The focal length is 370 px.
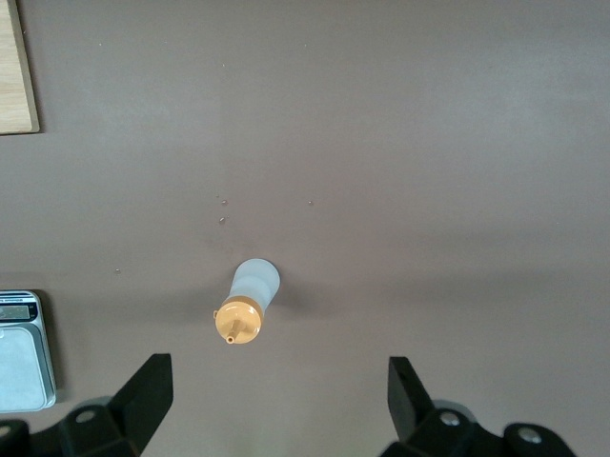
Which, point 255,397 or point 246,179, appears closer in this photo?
point 246,179

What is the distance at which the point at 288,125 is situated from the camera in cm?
53.7

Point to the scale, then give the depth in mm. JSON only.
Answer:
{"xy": [24, 351], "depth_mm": 570}

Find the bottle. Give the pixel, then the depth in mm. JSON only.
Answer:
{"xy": [246, 303], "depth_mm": 413}

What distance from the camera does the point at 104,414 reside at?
0.362 feet

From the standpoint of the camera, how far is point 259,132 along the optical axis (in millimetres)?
539

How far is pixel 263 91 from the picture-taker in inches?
20.79

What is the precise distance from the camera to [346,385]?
0.616 metres

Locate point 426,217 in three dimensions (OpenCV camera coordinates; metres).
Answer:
(0.181, -0.019, 0.561)

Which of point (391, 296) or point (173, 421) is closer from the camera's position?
point (391, 296)

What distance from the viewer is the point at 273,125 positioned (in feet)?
1.762

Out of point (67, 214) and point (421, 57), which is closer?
point (421, 57)

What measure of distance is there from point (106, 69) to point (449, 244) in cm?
56.9

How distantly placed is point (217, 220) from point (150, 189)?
11.1 centimetres

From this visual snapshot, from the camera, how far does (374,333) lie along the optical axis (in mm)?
598

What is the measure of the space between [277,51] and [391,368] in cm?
48.6

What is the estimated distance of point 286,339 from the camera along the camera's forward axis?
0.601 m

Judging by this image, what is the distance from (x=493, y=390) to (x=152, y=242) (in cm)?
61.1

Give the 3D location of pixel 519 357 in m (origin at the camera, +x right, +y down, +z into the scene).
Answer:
(0.351, 0.211, 0.604)
